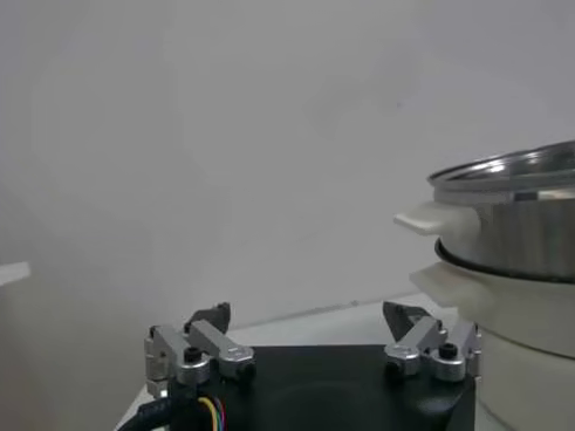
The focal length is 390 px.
From the camera, how far is pixel 129,375?
Answer:
27.6 in
Is it the case that pixel 458,171 lies farther from the camera than pixel 370,103? (yes/no)
Answer:
No
Please report the distance between the lens and pixel 422,97.
Answer:
25.0 in
How far is pixel 333,157 from where the picture was taken?
Answer:
25.5 in
the depth at pixel 232,298?
Answer:
26.8 in
How far into the scene is pixel 397,198, counting from the camera?
Answer:
25.9 in
